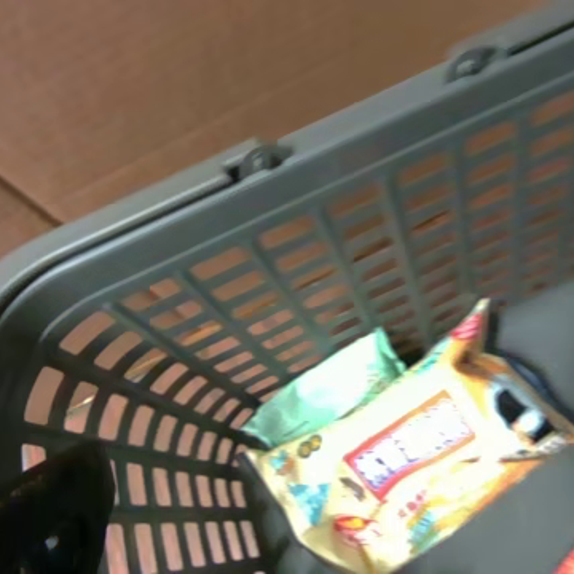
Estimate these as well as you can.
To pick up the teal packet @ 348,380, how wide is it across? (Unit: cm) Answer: Close to 4.0cm.
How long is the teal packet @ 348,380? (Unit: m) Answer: around 0.119m
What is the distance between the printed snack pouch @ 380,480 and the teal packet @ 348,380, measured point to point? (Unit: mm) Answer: Looks like 71mm.
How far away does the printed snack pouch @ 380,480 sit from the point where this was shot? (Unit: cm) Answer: Looks like 35.0cm.
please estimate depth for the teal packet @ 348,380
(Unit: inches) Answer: I'd say 14.3in.
